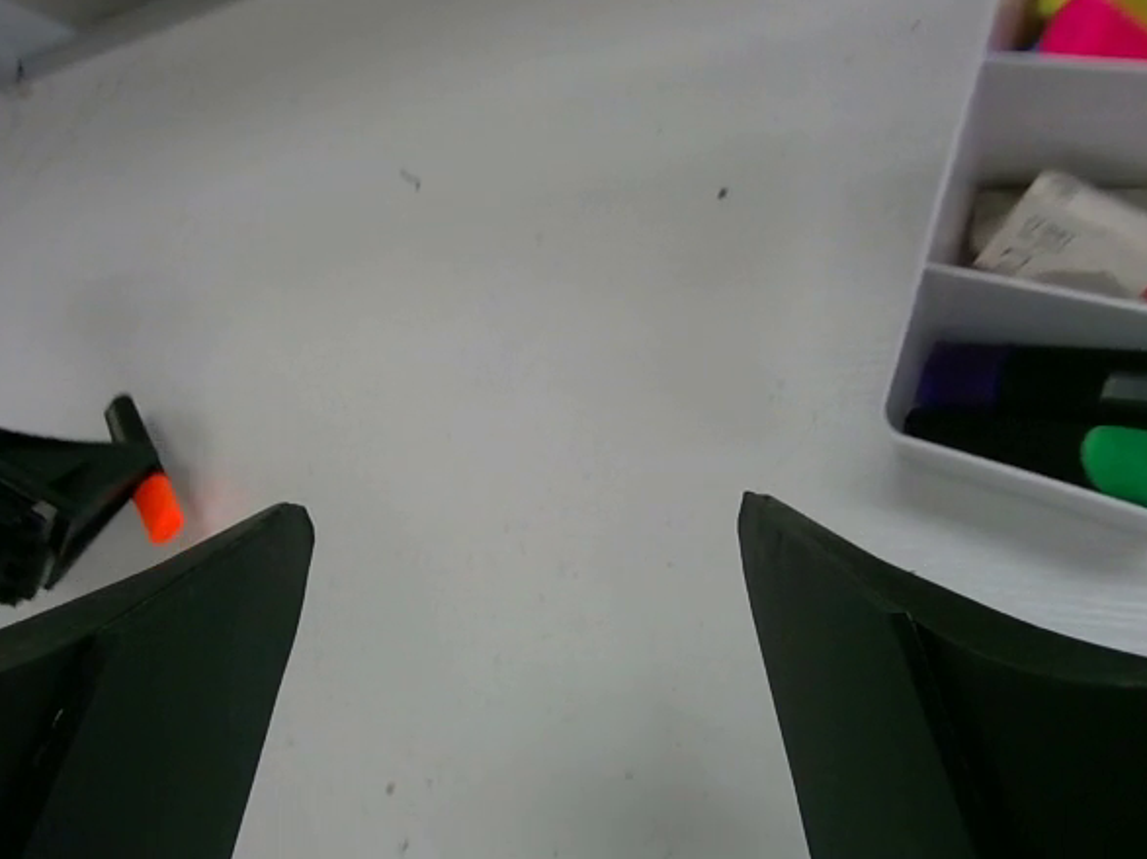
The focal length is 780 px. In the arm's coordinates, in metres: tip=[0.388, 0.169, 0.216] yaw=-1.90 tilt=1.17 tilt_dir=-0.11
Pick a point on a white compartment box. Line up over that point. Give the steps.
White compartment box: pixel (958, 293)
Going straight down, the gripper lands at: (765, 561)
Offset right in the picture ~ 0.082 m
Offset up in the picture ~ 0.070 m
Picture right, in the arm's axes = (cos(yaw), sin(yaw)) = (cos(-1.90), sin(-1.90)) = (-0.323, -0.946)
Picture up, in the arm's axes = (-sin(yaw), cos(yaw)) = (0.946, -0.323)
Move = offset right * picture right + offset up * picture up = 0.082 * (-0.323, -0.946) + 0.070 * (0.946, -0.323) = (0.040, -0.100) m
Goal = tip + move = (0.388, 0.169) + (0.040, -0.100) = (0.428, 0.069) m
Distance to move = sqrt(0.040**2 + (-0.100)**2) = 0.108 m
Lined up already (within 0.02 m)? 0.108 >= 0.02, so no
